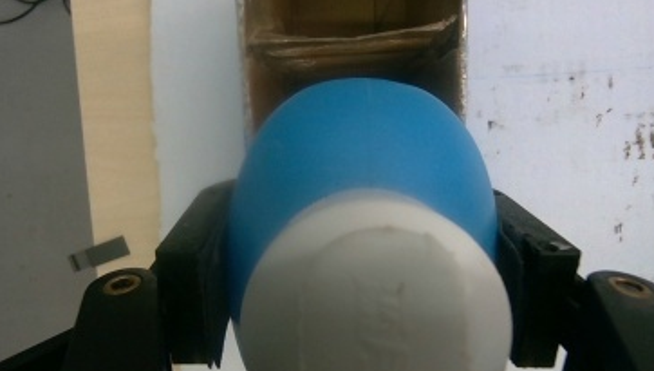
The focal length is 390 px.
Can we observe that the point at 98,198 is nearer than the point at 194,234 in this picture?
No

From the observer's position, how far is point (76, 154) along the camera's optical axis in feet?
3.426

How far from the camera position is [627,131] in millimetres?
344

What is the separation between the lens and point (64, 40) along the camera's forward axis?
3.340ft

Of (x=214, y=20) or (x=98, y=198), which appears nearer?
(x=214, y=20)

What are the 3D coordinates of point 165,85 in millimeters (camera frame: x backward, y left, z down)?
(-363, 153, -94)

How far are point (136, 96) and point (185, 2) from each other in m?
0.101

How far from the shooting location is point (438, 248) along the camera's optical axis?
6.0 centimetres

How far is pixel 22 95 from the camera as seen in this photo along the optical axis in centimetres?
103.7

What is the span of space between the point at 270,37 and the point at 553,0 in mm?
274

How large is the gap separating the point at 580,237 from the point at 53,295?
128.9 centimetres

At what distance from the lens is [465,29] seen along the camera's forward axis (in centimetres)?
17.7

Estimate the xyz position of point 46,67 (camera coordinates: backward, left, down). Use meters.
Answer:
(-1.027, 0.769, -0.321)

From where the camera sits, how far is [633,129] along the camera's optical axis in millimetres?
344

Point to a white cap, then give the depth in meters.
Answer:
(374, 304), 0.059 meters

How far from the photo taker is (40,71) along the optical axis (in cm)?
102.9

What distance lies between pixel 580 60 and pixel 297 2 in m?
0.247

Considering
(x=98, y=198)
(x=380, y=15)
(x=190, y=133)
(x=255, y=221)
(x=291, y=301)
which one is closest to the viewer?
(x=291, y=301)
